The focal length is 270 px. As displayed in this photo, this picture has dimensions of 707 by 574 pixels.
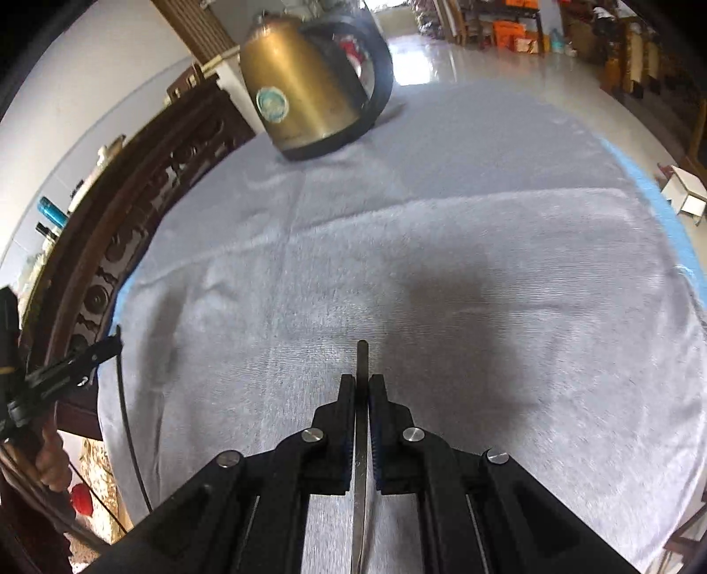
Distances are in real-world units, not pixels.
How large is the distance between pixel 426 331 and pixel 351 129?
27.9cm

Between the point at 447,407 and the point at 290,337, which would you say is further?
the point at 290,337

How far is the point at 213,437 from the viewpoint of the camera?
0.20m

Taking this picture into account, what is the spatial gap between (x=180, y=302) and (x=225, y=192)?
0.670ft

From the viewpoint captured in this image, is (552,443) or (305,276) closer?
(552,443)

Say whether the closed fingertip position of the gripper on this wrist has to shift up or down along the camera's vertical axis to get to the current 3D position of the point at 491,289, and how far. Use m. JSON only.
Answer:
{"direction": "up", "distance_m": 0.052}

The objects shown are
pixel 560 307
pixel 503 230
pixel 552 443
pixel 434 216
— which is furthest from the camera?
pixel 434 216

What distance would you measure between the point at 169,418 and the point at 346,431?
259mm

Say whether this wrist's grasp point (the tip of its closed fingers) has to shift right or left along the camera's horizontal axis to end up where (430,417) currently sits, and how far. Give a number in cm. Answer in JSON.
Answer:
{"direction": "right", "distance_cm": 4.3}

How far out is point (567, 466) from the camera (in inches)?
4.25

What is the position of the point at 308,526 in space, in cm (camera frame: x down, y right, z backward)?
(15.1, -3.5, -14.4)

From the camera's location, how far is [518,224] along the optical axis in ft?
0.61

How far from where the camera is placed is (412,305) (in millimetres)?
189

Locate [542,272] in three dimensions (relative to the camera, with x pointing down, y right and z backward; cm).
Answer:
(-2.8, 13.4, -16.3)

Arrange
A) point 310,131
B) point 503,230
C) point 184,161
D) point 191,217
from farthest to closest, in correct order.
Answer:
point 184,161 → point 191,217 → point 310,131 → point 503,230

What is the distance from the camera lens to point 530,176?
0.20 m

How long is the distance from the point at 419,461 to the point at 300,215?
265mm

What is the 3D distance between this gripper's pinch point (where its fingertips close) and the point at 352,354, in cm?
6.0

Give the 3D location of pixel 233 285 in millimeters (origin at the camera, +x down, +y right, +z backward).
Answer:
(-28, -132, -265)

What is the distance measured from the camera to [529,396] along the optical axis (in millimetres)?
137

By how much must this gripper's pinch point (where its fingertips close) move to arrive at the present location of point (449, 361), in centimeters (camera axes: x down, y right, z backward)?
(-0.4, 5.7, -3.5)

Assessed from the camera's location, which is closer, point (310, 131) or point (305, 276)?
point (305, 276)

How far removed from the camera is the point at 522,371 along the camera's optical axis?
5.69 inches

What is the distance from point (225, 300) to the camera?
259mm

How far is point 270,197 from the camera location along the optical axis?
0.31m

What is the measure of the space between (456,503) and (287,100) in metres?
0.37

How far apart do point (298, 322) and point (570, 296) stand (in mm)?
210
